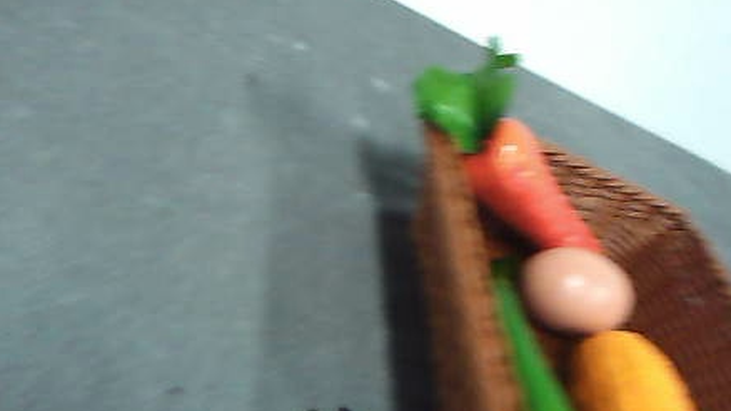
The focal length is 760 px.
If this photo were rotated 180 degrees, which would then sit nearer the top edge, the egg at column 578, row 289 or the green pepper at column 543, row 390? the green pepper
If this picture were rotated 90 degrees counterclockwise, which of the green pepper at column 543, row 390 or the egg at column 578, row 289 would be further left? the egg
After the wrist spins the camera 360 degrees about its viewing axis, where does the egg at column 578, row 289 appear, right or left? right
